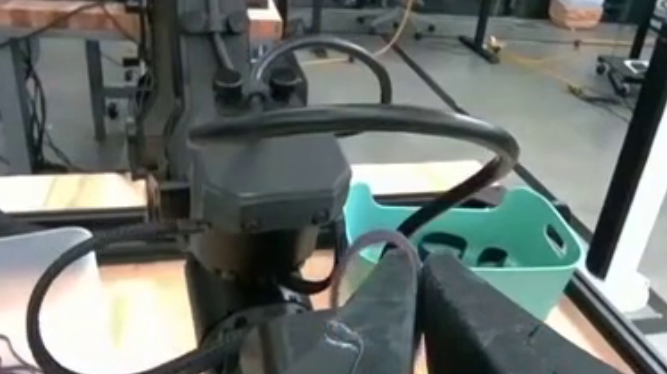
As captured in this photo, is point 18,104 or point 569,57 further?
point 569,57

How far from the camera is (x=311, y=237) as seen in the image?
24.4 centimetres

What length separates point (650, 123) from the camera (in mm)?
1596

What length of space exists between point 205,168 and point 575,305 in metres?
0.45

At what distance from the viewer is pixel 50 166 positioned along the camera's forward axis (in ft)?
5.86

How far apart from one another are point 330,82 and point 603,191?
1.73m

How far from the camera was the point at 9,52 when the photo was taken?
1451mm

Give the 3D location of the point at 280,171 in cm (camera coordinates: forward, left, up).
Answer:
(21.9, 1.9, 0.6)

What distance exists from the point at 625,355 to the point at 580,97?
3.52 meters

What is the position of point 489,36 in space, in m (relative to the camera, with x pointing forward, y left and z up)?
(4.486, -1.233, 1.188)

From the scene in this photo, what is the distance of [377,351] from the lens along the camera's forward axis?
67 mm

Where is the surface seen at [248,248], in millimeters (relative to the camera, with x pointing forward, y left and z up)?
(232, 33, -24)

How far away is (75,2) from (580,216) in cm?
189.8

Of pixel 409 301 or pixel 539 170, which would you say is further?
pixel 539 170

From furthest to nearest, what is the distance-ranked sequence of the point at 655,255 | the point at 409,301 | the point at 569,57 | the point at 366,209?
1. the point at 569,57
2. the point at 655,255
3. the point at 366,209
4. the point at 409,301

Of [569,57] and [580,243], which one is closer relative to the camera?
[580,243]

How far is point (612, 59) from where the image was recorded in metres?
3.83

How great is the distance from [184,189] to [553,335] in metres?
0.22

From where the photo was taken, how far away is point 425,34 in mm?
4603

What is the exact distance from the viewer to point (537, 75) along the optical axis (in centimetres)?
402.3

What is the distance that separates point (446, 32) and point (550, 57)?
853 millimetres

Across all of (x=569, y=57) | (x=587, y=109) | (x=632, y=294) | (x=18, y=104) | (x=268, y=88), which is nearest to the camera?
(x=268, y=88)

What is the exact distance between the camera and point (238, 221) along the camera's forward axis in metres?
0.21
